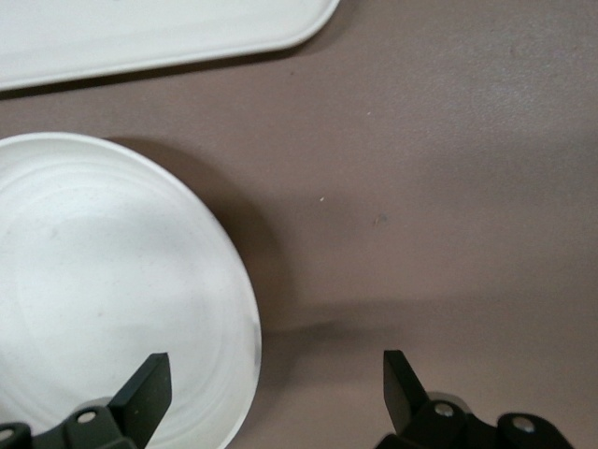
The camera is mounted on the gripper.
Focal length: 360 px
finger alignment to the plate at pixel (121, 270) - Left: 8.9 centimetres, up: 3.0 centimetres
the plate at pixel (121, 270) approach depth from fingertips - 4.2 centimetres
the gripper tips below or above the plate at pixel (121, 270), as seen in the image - Below
